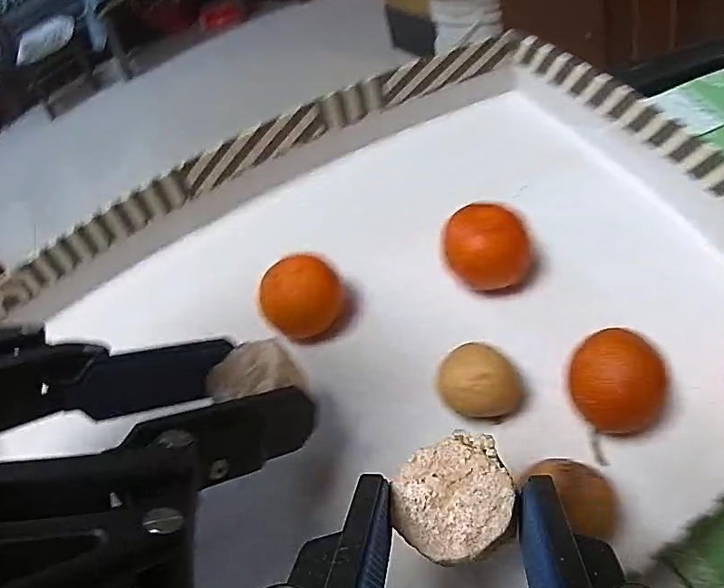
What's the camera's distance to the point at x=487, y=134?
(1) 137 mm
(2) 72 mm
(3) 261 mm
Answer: 3
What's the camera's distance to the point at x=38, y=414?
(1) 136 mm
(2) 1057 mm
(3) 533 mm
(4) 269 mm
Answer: 1
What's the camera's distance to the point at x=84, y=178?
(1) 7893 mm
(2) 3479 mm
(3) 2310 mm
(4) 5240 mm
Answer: 3
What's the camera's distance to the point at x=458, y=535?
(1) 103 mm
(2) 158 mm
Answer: 1
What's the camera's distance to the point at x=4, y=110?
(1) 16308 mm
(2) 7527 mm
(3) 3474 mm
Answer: 3
